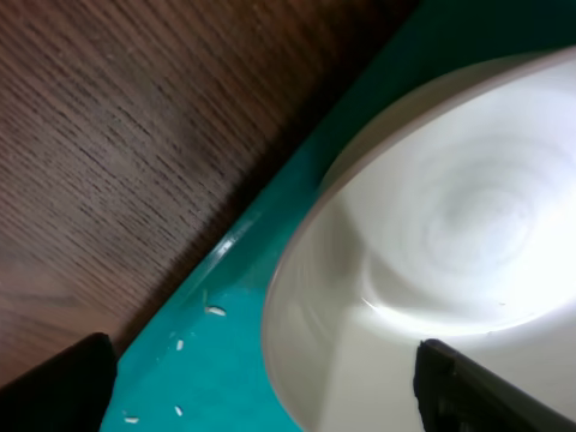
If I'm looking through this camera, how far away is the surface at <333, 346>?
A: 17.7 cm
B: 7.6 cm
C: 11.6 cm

C

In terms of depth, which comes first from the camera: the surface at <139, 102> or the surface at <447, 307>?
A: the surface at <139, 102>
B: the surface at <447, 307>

A

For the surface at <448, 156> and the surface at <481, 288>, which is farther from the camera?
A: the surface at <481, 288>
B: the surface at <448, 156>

A

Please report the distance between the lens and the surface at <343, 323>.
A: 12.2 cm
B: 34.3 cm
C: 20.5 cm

A

